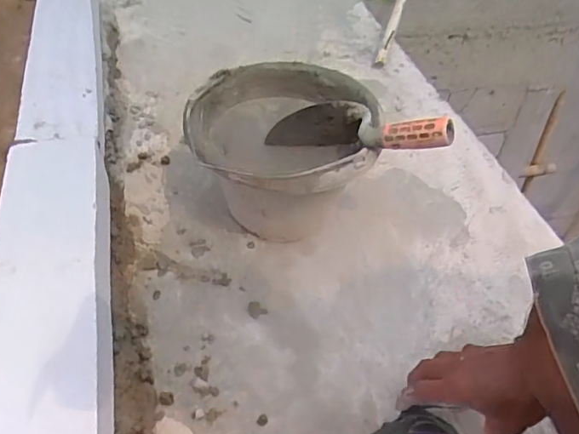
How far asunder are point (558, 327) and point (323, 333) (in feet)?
1.40

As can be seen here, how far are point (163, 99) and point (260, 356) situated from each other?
20.64 inches

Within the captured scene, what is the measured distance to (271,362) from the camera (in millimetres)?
607

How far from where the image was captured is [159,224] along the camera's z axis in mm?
737

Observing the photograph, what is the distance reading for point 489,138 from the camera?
5.505 ft

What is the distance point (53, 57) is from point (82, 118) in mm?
176

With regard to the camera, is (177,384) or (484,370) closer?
(484,370)

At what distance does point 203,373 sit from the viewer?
1.936 feet

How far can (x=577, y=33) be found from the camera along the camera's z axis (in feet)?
4.96

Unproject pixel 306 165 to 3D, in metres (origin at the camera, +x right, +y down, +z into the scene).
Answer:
(0.024, -0.071, 0.725)

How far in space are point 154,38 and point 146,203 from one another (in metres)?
0.48

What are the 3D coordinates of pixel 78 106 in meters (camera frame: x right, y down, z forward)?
(-0.281, -0.147, 0.701)

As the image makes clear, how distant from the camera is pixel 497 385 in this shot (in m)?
0.47

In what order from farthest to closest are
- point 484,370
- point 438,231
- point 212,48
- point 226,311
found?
point 212,48
point 438,231
point 226,311
point 484,370

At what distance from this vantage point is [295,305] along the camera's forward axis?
2.159 feet

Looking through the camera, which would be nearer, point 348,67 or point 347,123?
point 347,123

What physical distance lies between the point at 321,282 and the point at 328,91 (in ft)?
0.87

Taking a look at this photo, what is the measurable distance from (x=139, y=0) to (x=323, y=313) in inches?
36.53

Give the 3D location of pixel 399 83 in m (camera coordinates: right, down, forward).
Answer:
(0.212, -0.256, 1.016)

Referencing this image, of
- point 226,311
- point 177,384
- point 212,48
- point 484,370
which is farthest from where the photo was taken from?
point 212,48

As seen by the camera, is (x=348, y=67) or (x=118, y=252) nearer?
(x=118, y=252)

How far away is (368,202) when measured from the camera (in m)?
0.77

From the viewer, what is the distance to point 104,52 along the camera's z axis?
3.127 ft
